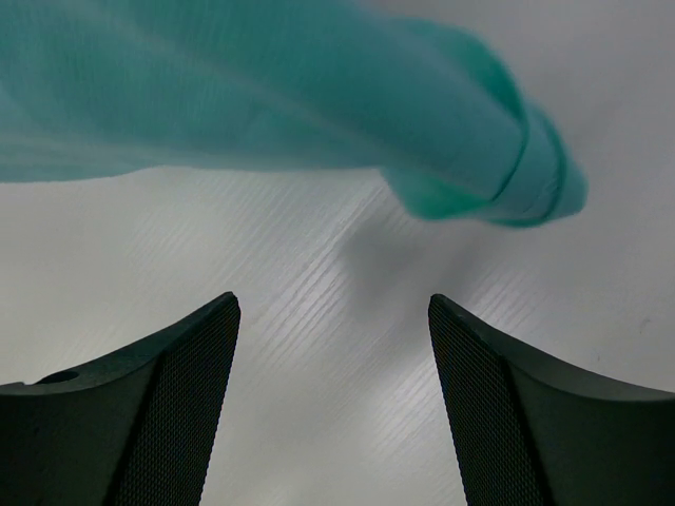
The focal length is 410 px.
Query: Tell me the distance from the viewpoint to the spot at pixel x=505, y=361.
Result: about 8.5 cm
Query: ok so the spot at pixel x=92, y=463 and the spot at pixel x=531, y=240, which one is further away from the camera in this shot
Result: the spot at pixel x=531, y=240
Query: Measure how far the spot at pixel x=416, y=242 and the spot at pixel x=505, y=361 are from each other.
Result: about 14.4 cm
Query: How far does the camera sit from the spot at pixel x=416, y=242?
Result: about 22.6 cm
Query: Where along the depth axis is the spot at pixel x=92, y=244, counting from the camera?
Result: about 27.0 cm
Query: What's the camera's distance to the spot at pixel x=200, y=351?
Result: about 10.9 cm
